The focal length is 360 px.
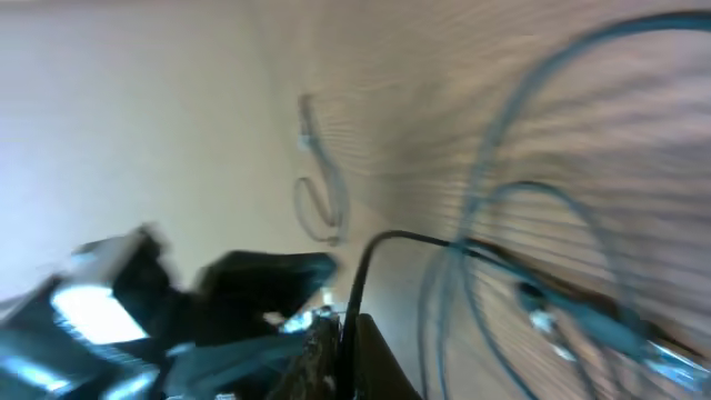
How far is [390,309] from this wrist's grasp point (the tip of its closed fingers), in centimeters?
32.2

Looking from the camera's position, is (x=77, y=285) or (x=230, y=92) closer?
(x=77, y=285)

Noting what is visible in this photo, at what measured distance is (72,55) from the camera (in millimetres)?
727

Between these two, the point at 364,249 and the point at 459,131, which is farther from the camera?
the point at 364,249

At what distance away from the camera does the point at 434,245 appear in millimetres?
260

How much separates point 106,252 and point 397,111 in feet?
0.649

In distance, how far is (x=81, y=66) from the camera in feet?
2.411

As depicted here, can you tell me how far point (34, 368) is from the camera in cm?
20.4

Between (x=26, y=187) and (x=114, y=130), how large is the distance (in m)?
0.222

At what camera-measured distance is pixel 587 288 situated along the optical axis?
0.144 metres

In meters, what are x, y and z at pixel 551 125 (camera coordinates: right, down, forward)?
(0.077, -0.029, 0.139)

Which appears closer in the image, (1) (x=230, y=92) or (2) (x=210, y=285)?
(2) (x=210, y=285)

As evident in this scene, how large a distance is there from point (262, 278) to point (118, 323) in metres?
0.080

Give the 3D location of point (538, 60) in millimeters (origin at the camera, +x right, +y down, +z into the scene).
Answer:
(71, -53, 138)

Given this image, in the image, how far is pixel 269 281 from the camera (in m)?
0.231

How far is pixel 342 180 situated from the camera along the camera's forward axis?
44.2 cm

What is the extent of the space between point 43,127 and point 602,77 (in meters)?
0.966

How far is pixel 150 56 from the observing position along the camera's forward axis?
764 mm

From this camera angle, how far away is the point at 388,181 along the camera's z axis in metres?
0.309

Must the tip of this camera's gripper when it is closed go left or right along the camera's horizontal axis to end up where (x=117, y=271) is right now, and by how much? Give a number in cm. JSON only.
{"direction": "left", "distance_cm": 11.5}

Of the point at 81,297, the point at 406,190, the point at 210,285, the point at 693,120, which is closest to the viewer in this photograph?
the point at 693,120

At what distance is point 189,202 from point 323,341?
86.4 cm

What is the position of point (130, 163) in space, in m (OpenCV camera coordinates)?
(-0.500, -0.077, 0.805)

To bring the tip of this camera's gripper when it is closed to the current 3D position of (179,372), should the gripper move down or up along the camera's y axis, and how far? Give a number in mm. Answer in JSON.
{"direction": "down", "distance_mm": 52}

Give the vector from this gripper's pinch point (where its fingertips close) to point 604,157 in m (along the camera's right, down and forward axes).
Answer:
(0.087, -0.049, 0.028)

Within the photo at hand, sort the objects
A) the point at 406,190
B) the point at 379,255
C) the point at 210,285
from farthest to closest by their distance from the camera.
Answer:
the point at 379,255 → the point at 406,190 → the point at 210,285

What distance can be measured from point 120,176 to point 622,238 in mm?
922
